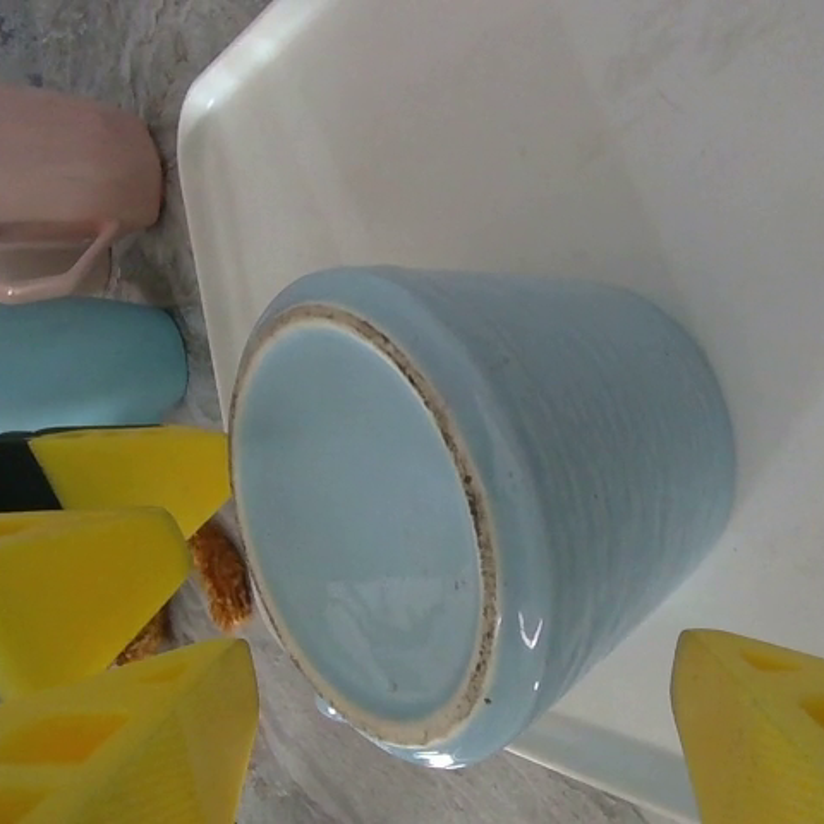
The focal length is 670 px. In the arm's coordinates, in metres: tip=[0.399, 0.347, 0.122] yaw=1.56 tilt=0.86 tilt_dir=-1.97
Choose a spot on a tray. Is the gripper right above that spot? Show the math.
Tray: at (781, 167)
Spot straight below the gripper: (554, 621)
Offset right in the picture ≈ 0.002 m
Offset up in the picture ≈ 0.079 m
Picture right, in the arm's axes = (cos(yaw), sin(yaw)) = (cos(1.56), sin(1.56)) = (0.011, 1.000)
Picture up, in the arm's axes = (-sin(yaw), cos(yaw)) = (-1.000, 0.011)
Move = offset right · picture right + offset up · picture up = 0.002 · (0.011, 1.000) + 0.079 · (-1.000, 0.011) = (-0.079, 0.003) m
Target = tip + move = (0.399, 0.347) + (-0.079, 0.003) = (0.320, 0.350) m
Distance to move = √((-0.079)² + 0.003²) = 0.079 m
Lined up (within 0.02 m)? 0.079 ≥ 0.02, so no
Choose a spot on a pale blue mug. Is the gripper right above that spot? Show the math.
Pale blue mug: at (483, 462)
Spot straight below the gripper: (554, 621)
Offset right in the picture ≈ -0.007 m
Offset up in the picture ≈ 0.027 m
Picture right, in the arm's axes = (cos(yaw), sin(yaw)) = (cos(1.56), sin(1.56)) = (0.011, 1.000)
Picture up, in the arm's axes = (-sin(yaw), cos(yaw)) = (-1.000, 0.011)
Move = offset right · picture right + offset up · picture up = -0.007 · (0.011, 1.000) + 0.027 · (-1.000, 0.011) = (-0.027, -0.007) m
Target = tip + move = (0.399, 0.347) + (-0.027, -0.007) = (0.372, 0.340) m
Distance to move = √((-0.027)² + (-0.007)²) = 0.028 m
Lined up (within 0.02 m)? 0.028 ≥ 0.02, so no
